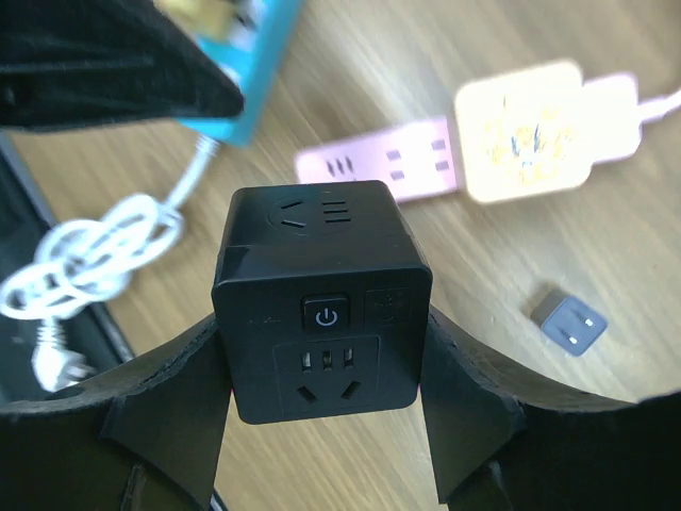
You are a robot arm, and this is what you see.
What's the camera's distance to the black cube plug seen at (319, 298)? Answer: 4.3 inches.
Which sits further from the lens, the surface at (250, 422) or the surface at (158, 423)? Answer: The surface at (250, 422).
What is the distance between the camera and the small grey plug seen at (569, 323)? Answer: 9.3 inches.
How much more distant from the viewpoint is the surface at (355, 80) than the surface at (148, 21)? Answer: 6.7 inches.
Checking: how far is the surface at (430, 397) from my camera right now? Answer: 4.8 inches.
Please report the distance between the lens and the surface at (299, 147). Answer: 12.1 inches.
